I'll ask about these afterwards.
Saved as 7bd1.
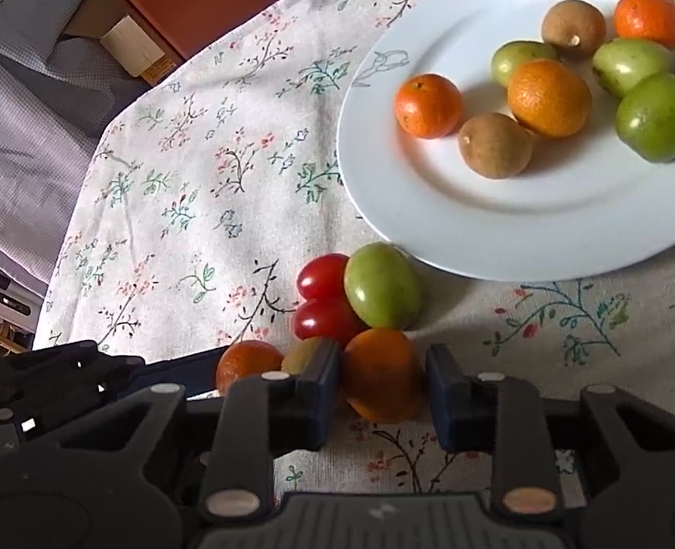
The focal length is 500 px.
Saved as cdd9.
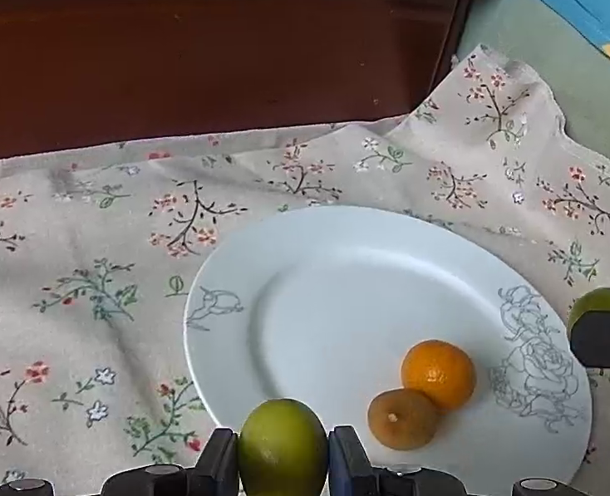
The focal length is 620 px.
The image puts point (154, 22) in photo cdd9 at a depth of thirteen inches.
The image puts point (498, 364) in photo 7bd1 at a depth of six inches.
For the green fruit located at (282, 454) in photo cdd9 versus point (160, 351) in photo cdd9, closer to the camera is the green fruit located at (282, 454) in photo cdd9.
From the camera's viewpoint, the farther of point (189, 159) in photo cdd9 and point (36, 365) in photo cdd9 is point (189, 159) in photo cdd9.
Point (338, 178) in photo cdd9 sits sixteen inches from the camera.
